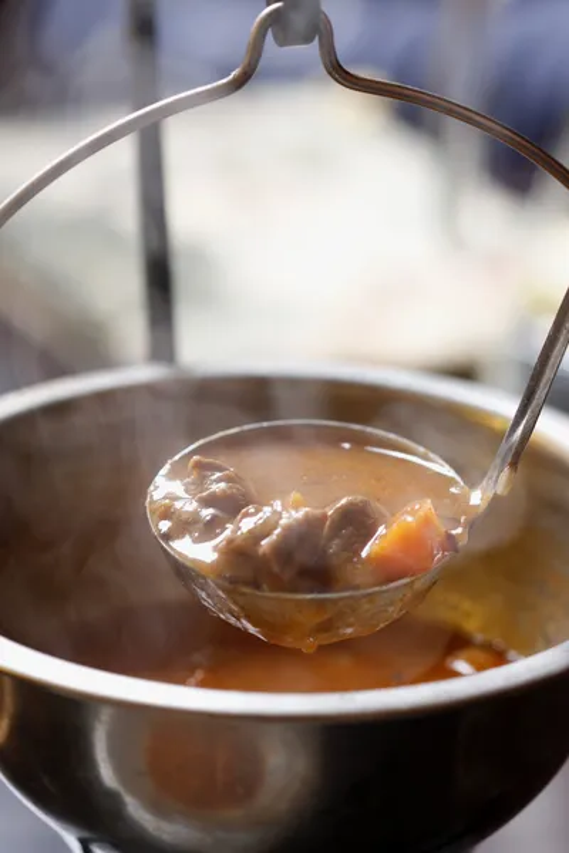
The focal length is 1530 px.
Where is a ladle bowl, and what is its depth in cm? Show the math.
Position in the image: (303, 607)
Edge pixels: (161, 545), (457, 522)
Size in the image = sqrt((457 - 161)**2 + (545 - 522)**2) = 297 px
Physical size ~ 8.9 cm
Distance = focal length * physical size / size in the image = 1530 * 8.9 / 297 = 45.8 cm
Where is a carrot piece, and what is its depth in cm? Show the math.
Position in the image: (408, 543)
Edge pixels: (373, 570), (440, 522)
Size in the image = sqrt((440 - 373)**2 + (570 - 522)**2) = 82 px
Physical size ~ 2.5 cm
Distance = focal length * physical size / size in the image = 1530 * 2.5 / 82 = 46.6 cm
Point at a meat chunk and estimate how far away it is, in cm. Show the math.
Position in the image: (209, 501)
Edge pixels: (178, 538), (231, 468)
Size in the image = sqrt((231 - 178)**2 + (538 - 468)**2) = 88 px
Physical size ~ 2.7 cm
Distance = focal length * physical size / size in the image = 1530 * 2.7 / 88 = 46.9 cm
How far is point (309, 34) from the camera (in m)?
0.412
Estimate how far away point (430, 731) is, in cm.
38.6
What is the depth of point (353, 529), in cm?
45.8
